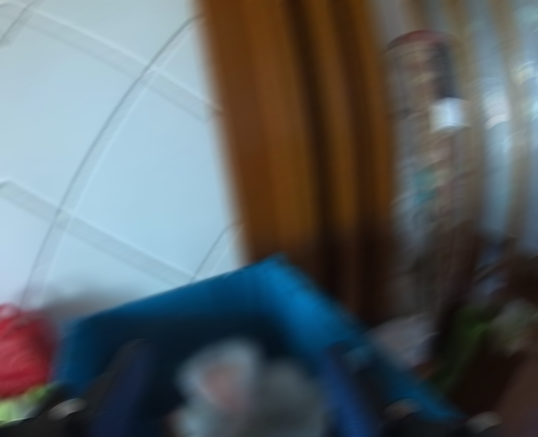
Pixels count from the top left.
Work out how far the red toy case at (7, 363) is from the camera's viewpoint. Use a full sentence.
Measured from the camera, the red toy case at (7, 363) is 0.466 metres away.

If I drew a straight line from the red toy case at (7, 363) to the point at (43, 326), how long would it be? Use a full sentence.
The segment joining the red toy case at (7, 363) and the point at (43, 326) has a length of 0.151 metres.

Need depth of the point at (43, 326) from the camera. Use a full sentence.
As far as I can tell, the point at (43, 326) is 0.578 metres from the camera.

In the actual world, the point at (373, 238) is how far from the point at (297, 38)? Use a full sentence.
Measured in 3D, the distance from the point at (373, 238) to the point at (297, 38) is 0.610 metres.

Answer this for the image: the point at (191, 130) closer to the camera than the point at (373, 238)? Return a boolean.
True

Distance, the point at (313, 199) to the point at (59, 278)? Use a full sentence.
Taking depth into account, the point at (313, 199) and the point at (59, 278) are 0.714 metres apart.

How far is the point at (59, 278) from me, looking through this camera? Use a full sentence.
The camera is separated from the point at (59, 278) by 0.663 metres.

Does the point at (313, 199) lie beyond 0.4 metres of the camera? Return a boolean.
True

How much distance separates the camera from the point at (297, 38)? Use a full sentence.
The point at (297, 38) appears at a camera distance of 0.668 metres.

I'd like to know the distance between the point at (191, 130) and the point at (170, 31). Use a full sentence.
Taking depth into account, the point at (191, 130) and the point at (170, 31) are 0.286 metres apart.

